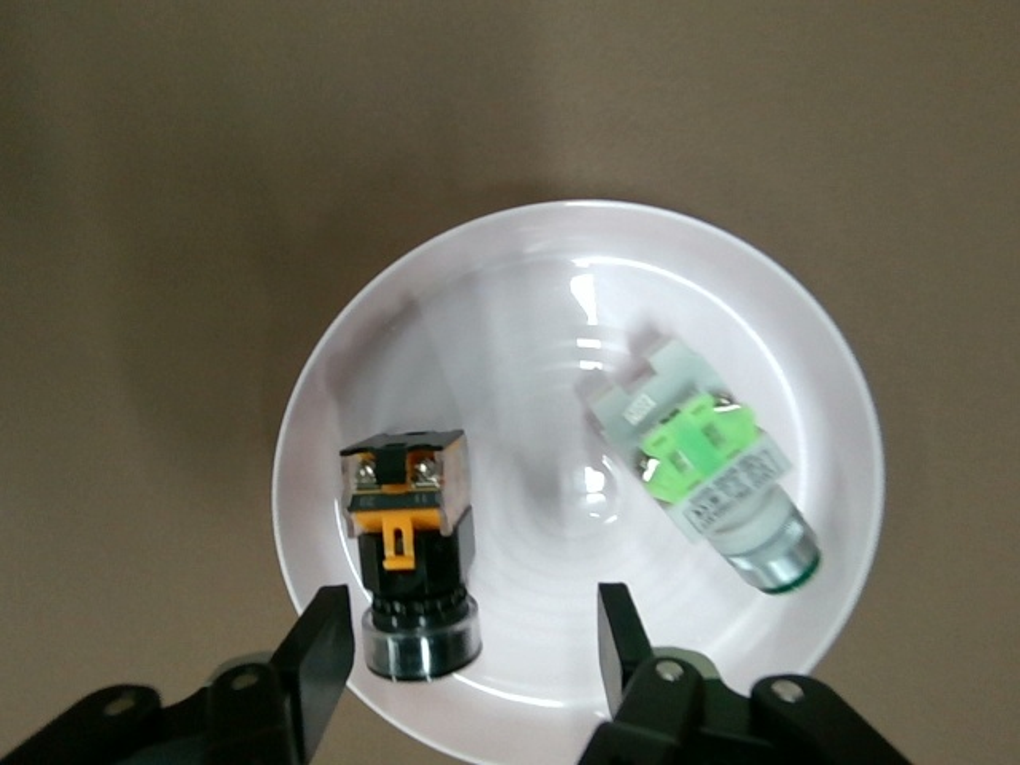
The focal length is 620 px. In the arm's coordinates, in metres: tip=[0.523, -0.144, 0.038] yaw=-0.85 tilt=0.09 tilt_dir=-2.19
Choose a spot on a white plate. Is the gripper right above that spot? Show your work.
White plate: pixel (475, 335)
Where the gripper would land: (475, 572)
Offset right in the picture ≈ 0.002 m
Offset up in the picture ≈ 0.069 m
Picture right, in the arm's axes = (cos(yaw), sin(yaw)) = (cos(-0.85), sin(-0.85)) = (0.660, -0.751)
Picture up, in the arm's axes = (-sin(yaw), cos(yaw)) = (0.751, 0.660)
Move = offset right × picture right + offset up × picture up = 0.002 × (0.660, -0.751) + 0.069 × (0.751, 0.660) = (0.053, 0.044) m
Goal = tip + move = (0.523, -0.144) + (0.053, 0.044) = (0.576, -0.100) m
Length of the move = √(0.053² + 0.044²) = 0.069 m
Lined up (within 0.02 m)? 0.069 ≥ 0.02, so no
